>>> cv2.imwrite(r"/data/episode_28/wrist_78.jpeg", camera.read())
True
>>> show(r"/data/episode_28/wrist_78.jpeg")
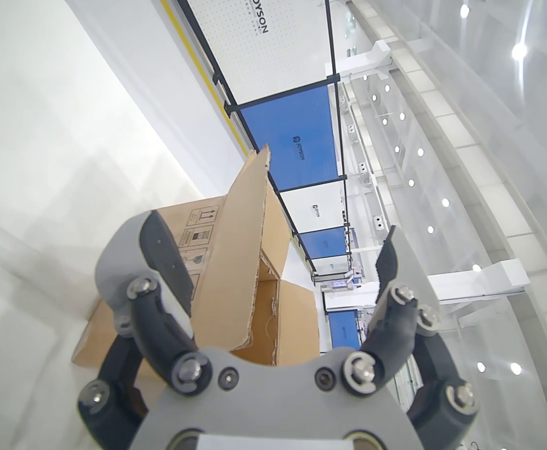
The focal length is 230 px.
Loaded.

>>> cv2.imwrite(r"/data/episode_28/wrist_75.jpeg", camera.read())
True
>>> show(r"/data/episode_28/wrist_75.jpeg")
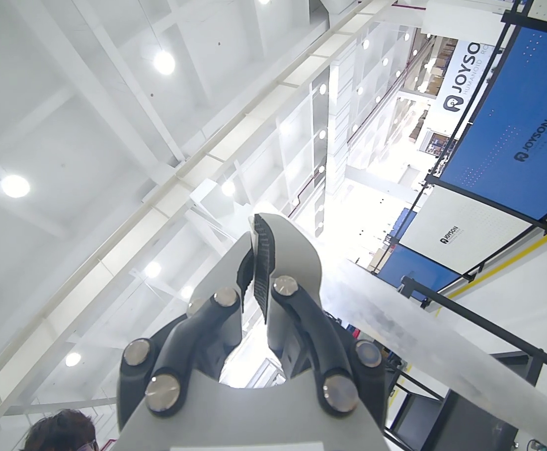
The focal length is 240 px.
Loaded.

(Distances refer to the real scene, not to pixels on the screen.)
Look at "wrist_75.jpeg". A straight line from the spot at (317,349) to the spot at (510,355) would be 3.2 feet long.
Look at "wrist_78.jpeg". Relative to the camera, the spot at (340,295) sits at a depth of 20.9 feet.
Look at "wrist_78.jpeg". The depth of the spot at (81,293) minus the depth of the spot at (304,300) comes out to -1.1 feet.
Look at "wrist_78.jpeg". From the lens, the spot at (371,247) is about 21.8 feet away.
